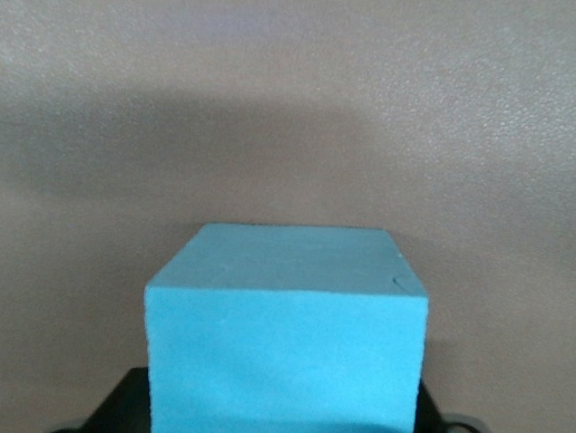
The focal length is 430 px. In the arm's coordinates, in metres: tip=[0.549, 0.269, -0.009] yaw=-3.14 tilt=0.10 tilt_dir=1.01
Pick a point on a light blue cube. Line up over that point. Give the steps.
Light blue cube: at (285, 338)
Going straight down, the gripper lands at: (273, 373)
Gap right in the image: about 0.010 m
Gap up in the image: about 0.046 m
Image right, in the arm's axes = (cos(yaw), sin(yaw)) = (cos(-3.14), sin(-3.14)) = (-1.000, -0.002)
Image up, in the arm's axes = (-sin(yaw), cos(yaw)) = (0.002, -1.000)
Move = gap right * image right + gap up * image up = 0.010 * (-1.000, -0.002) + 0.046 * (0.002, -1.000) = (-0.010, -0.046) m
New position = tip + move = (0.549, 0.269) + (-0.010, -0.046) = (0.539, 0.223) m
Distance to move = sqrt((-0.010)^2 + (-0.046)^2) = 0.047 m
Lined up already (within 0.02 m)? 0.047 >= 0.02, so no
